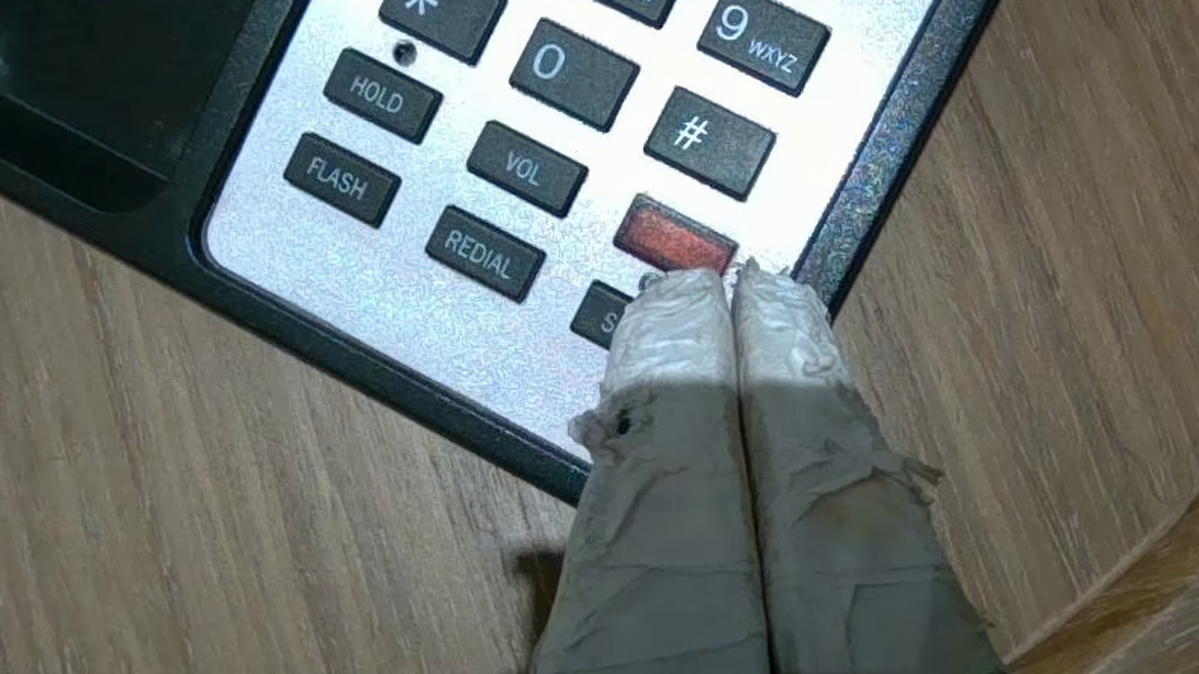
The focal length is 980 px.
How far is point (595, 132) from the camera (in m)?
0.129
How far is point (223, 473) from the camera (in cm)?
15.8
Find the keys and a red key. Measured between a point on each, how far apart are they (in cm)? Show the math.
Keys: pixel (580, 84), depth ≈ 12.8 cm
Red key: pixel (674, 238), depth ≈ 12.9 cm
Gap in the image plane ≈ 2.4 cm
Depth gap = 12.9 − 12.8 = 0.1 cm
Total distance = √(gap in the image plane² + depth gap²) = √(2.4² + 0.1²) = 2.4 cm
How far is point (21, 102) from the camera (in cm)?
14.4
